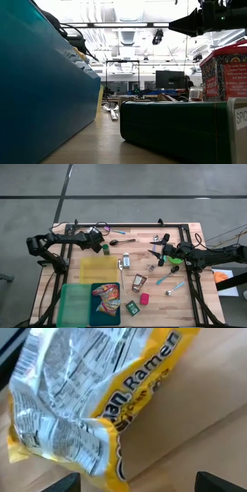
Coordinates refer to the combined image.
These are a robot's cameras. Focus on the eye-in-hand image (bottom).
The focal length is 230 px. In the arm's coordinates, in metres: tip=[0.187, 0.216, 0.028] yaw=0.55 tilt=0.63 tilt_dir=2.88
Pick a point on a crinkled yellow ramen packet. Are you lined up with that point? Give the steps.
Crinkled yellow ramen packet: at (93, 388)
Going straight down, the gripper lands at: (163, 476)
Offset right in the picture ≈ -0.019 m
Offset up in the picture ≈ 0.044 m
Picture right, in the arm's axes = (cos(yaw), sin(yaw)) = (cos(0.55), sin(0.55)) = (0.853, 0.523)
Picture up, in the arm's axes = (-sin(yaw), cos(yaw)) = (-0.523, 0.853)
Move = offset right * picture right + offset up * picture up = -0.019 * (0.853, 0.523) + 0.044 * (-0.523, 0.853) = (-0.039, 0.028) m
New position = tip + move = (0.187, 0.216) + (-0.039, 0.028) = (0.148, 0.244) m
Length of the move = sqrt((-0.039)^2 + 0.028^2) = 0.048 m
Lined up (within 0.02 m)? 0.048 >= 0.02, so no
